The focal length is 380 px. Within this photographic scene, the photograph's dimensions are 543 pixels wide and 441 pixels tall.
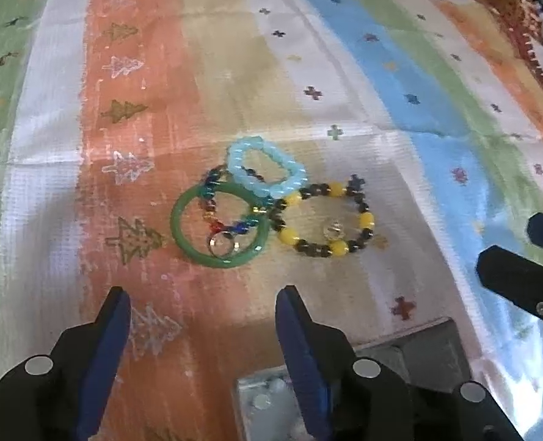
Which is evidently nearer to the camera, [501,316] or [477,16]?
[501,316]

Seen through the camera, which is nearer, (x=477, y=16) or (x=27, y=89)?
(x=27, y=89)

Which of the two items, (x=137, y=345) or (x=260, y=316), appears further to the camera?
(x=260, y=316)

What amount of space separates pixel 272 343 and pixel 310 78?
27.7 centimetres

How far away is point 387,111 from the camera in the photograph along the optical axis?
1.282 feet

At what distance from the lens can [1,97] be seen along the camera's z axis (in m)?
0.285

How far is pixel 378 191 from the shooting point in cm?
32.7

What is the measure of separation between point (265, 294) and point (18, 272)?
17.7 centimetres

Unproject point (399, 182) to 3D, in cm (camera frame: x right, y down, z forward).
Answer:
(12.2, -3.5, 33.9)

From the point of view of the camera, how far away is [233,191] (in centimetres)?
29.6

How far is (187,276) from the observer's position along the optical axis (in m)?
0.253

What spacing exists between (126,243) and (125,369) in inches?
3.59

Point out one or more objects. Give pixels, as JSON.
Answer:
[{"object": "yellow-and-black bead bracelet", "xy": [324, 221]}, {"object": "light blue bead bracelet", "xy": [264, 166]}, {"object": "green bangle", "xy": [179, 241]}]

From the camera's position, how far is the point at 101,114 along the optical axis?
0.304m

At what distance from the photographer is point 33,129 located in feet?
0.905

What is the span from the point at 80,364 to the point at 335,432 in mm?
59

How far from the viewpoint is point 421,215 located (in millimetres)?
326

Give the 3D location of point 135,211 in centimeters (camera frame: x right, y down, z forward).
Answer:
(-10.1, -0.6, 26.7)
